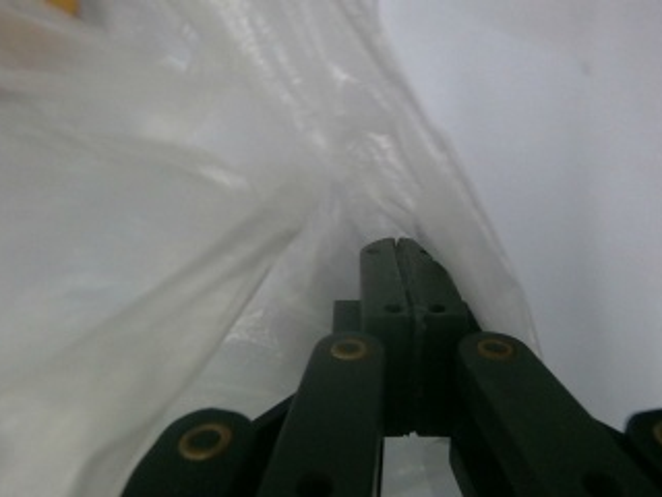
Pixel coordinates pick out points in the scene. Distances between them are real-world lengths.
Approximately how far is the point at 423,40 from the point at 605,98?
5.9 cm

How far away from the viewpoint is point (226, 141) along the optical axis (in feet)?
0.44

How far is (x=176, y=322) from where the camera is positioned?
0.341 feet

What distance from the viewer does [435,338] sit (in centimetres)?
7.6

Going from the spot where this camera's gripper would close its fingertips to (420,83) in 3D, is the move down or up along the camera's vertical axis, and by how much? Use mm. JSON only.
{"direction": "up", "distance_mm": 55}

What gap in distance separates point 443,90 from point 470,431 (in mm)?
98

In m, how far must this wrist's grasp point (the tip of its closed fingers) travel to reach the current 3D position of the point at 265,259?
0.03

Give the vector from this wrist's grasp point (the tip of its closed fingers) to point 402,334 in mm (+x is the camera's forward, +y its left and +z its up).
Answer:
(-34, 4, -8)

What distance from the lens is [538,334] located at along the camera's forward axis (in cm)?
10.7

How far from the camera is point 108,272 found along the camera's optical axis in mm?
104

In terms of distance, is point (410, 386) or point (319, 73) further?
point (319, 73)

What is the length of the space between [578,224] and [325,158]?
0.07m

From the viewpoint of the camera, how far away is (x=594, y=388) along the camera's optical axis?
0.348 feet

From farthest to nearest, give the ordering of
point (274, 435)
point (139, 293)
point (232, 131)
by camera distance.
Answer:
point (232, 131) > point (139, 293) > point (274, 435)

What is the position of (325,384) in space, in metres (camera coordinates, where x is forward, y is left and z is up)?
(0.065, 0.001, -0.019)

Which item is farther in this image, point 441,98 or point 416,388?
point 441,98

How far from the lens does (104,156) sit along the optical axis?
11.8 centimetres

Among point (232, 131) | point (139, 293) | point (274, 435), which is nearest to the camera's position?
point (274, 435)

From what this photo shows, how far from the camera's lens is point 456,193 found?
10.7 centimetres

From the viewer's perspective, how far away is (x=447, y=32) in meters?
0.14

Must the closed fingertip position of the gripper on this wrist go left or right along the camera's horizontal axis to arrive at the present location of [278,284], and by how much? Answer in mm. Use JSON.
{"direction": "left", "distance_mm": 29}

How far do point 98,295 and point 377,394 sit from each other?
70mm

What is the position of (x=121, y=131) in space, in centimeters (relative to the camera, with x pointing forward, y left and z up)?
(12.4, 5.7, 3.2)

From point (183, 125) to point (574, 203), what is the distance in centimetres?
11.3

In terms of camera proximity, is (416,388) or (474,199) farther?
(474,199)

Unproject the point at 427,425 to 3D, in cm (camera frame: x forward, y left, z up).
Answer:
(7.8, -1.7, -3.1)

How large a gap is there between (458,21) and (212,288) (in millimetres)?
110
